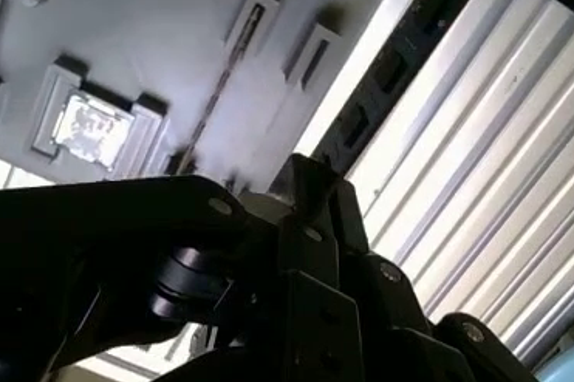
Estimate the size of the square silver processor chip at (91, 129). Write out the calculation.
Actual size ≈ 3.7 cm
Edges: (61, 116), (125, 145)
Apparent size = √((125 − 61)² + (145 − 116)²) = 70 px
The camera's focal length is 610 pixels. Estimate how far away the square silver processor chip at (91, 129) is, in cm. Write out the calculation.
Depth = focal length × actual size ÷ apparent size = 610 × 3.7 ÷ 70 = 32.2 cm
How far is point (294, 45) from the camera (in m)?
0.323
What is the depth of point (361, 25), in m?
0.320
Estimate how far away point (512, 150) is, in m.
0.361
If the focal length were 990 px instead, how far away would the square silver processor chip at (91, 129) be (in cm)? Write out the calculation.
Depth = focal length × actual size ÷ apparent size = 990 × 3.7 ÷ 70 = 52.3 cm
